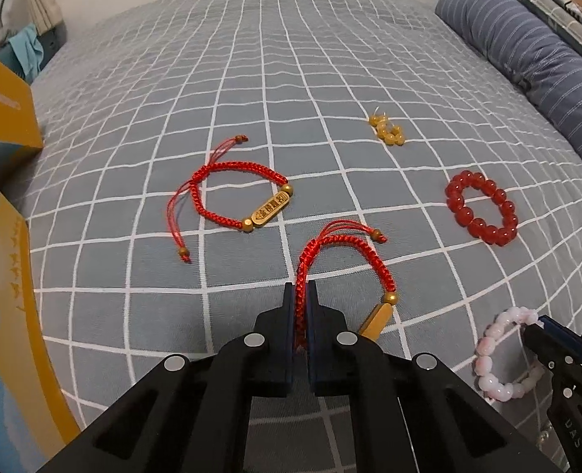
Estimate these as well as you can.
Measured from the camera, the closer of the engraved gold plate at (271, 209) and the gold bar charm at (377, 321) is the gold bar charm.
